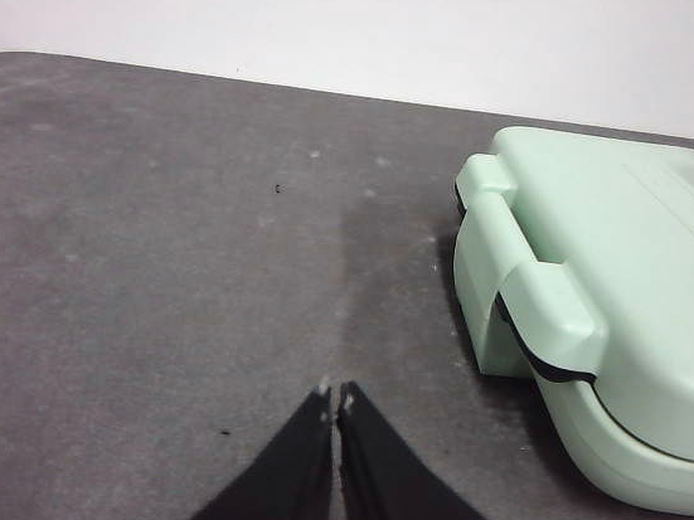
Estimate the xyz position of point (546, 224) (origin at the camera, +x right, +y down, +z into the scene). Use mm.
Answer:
(98, -17, 286)

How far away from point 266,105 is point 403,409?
436 millimetres

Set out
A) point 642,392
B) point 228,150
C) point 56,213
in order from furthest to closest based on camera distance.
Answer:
point 228,150 → point 56,213 → point 642,392

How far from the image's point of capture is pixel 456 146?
1.936ft

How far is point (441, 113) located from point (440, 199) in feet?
0.75

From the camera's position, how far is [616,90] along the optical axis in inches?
27.94

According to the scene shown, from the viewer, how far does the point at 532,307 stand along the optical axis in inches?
9.41

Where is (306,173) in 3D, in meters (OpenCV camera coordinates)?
(-0.034, -0.074, 0.488)

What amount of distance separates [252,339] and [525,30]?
0.54 metres

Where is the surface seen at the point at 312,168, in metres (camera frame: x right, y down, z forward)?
(-0.030, -0.080, 0.500)

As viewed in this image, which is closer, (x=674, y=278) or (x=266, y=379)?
(x=674, y=278)

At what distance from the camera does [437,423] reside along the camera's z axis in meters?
0.27

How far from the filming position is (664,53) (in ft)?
2.25

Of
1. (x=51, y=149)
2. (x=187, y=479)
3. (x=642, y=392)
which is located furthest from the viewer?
(x=51, y=149)

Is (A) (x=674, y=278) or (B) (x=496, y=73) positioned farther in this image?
(B) (x=496, y=73)

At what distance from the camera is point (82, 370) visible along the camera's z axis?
0.883ft

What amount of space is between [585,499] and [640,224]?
0.436 ft

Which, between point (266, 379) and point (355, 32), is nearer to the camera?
point (266, 379)

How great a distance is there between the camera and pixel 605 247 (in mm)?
261

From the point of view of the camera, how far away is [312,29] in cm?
65.2

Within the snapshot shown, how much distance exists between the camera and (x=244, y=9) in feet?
2.09

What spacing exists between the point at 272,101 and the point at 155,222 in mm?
291

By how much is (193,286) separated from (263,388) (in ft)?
0.30
